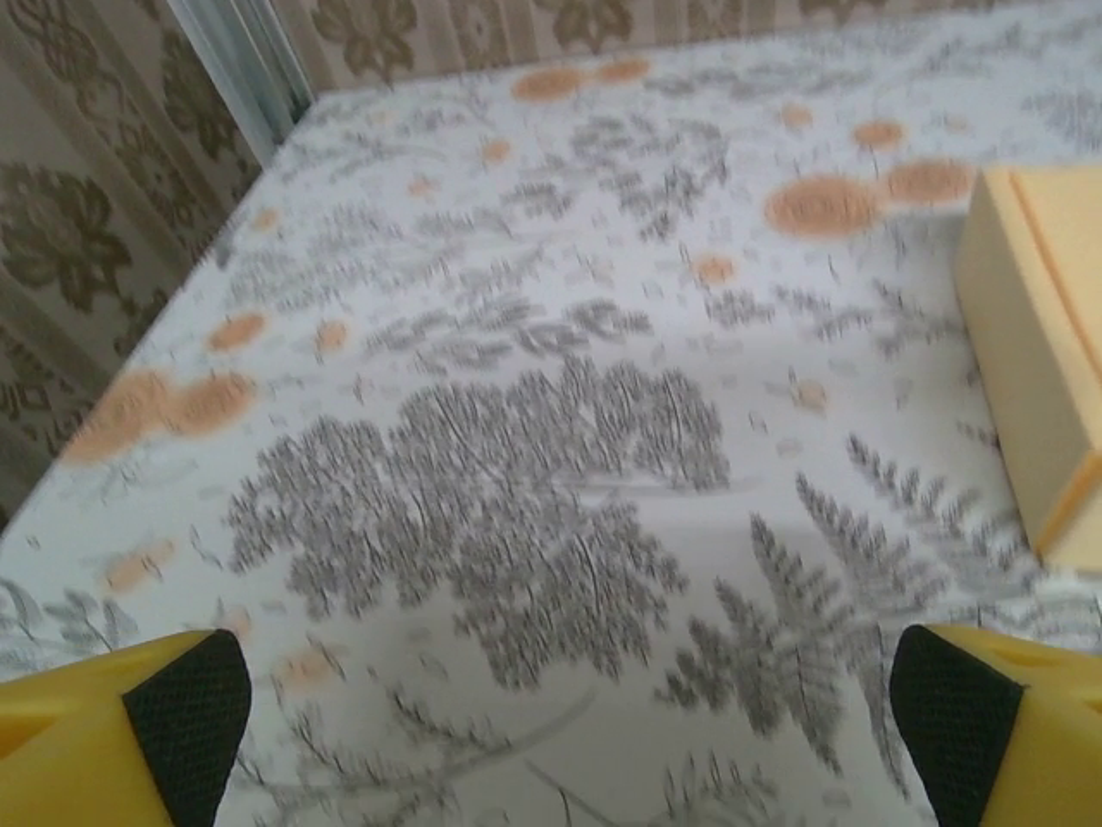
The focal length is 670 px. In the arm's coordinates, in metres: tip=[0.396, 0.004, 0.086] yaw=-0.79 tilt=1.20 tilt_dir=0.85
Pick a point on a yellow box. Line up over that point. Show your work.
Yellow box: pixel (1030, 242)
Where the gripper would land: (623, 787)
Offset right in the image ≈ 0.114 m
Offset up in the image ≈ 0.107 m
Image right, in the arm's axes = (cos(yaw), sin(yaw)) = (cos(-0.79), sin(-0.79)) = (0.704, -0.710)
Image up, in the arm's axes = (-sin(yaw), cos(yaw)) = (0.710, 0.704)
Move = offset right · image right + offset up · image up = 0.114 · (0.704, -0.710) + 0.107 · (0.710, 0.704) = (0.156, -0.006) m
Goal = tip + move = (0.396, 0.004) + (0.156, -0.006) = (0.552, -0.002) m
Distance to move = √(0.156² + (-0.006)²) = 0.156 m
Lined up before the move (within 0.02 m)? 0.156 ≥ 0.02, so no
